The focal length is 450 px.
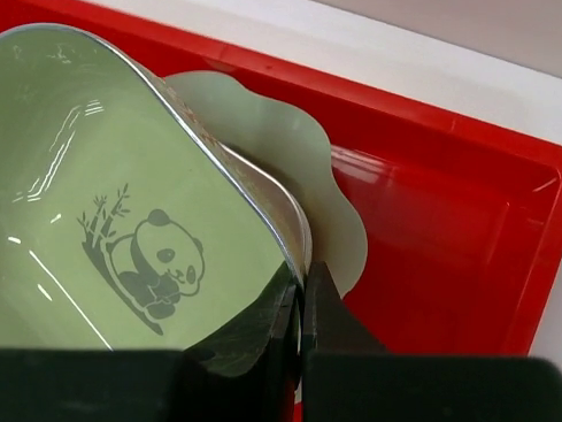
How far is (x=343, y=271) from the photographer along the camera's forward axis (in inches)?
9.87

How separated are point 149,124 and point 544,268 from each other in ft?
0.64

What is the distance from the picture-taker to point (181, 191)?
17.4 cm

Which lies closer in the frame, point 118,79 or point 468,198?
point 118,79

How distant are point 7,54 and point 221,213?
3.48 inches

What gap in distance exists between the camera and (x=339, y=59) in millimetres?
335

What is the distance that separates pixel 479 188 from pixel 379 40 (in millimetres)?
132

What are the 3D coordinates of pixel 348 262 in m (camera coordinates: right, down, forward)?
(0.038, 0.029, 0.250)

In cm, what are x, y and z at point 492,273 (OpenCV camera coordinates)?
(13.7, 4.0, 28.0)

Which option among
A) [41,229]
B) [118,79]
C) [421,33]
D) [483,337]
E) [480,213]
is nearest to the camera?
[118,79]

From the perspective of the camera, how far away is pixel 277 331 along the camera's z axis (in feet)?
0.28

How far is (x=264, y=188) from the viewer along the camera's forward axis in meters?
0.27

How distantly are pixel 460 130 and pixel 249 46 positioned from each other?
0.623 ft

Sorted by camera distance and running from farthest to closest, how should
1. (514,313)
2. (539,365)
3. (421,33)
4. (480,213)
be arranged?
(421,33) > (480,213) > (514,313) > (539,365)

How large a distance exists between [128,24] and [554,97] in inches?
11.29

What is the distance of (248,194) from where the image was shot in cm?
14.5

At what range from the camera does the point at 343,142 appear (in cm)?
31.2

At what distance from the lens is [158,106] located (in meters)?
0.17

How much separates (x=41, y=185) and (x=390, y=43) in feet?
0.82

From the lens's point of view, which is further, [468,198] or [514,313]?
[468,198]

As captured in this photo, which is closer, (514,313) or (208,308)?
(208,308)

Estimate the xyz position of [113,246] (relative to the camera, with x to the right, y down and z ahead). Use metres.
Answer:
(-0.067, 0.014, 0.188)

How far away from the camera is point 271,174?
0.938ft
